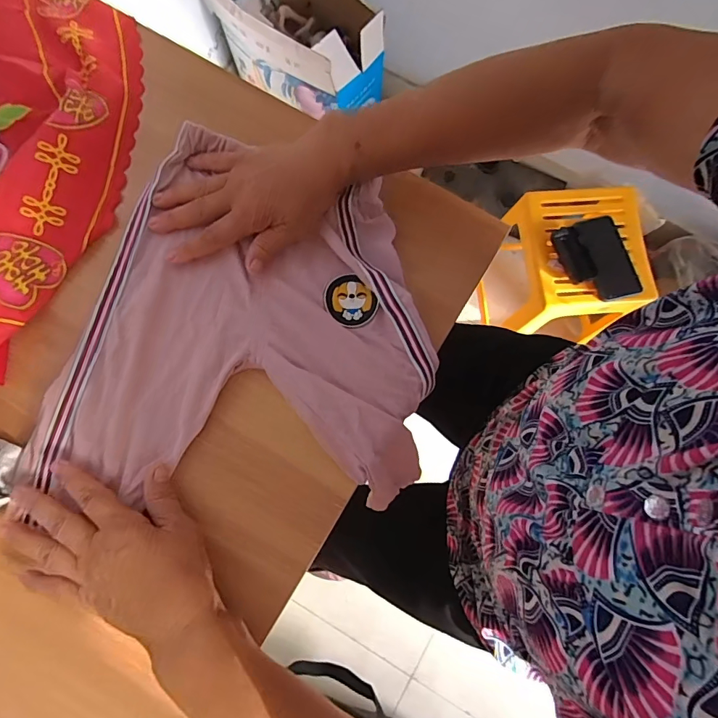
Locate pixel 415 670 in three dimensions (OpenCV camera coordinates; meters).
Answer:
(0.127, 0.703, 0.998)

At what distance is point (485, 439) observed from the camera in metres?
0.496

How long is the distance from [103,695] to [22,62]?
1.862ft

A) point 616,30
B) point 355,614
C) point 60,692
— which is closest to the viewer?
point 616,30

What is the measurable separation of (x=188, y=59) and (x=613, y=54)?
1.257 ft

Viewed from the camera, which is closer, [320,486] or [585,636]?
[585,636]

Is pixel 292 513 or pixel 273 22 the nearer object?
pixel 292 513

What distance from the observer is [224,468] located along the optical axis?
36.2 cm

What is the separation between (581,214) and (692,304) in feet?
2.173

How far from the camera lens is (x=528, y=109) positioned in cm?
32.5

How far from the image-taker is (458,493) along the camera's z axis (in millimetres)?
530

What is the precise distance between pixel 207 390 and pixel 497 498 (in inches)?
10.14

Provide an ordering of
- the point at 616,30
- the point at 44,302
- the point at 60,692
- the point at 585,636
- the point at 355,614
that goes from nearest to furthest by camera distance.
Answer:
1. the point at 585,636
2. the point at 616,30
3. the point at 60,692
4. the point at 44,302
5. the point at 355,614

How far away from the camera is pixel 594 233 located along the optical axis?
2.760 feet

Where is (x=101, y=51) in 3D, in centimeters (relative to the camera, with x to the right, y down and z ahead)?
(-25.2, -30.1, 43.2)

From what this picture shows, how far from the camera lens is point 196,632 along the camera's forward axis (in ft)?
0.933

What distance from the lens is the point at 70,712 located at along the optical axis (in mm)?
328

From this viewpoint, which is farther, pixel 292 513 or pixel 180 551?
pixel 292 513

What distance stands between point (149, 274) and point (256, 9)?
107.4 centimetres

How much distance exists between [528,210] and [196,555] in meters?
0.821

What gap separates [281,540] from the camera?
35.6cm

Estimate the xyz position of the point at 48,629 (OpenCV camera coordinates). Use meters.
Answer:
(-0.240, 0.209, 0.342)

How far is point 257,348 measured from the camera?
14.74 inches
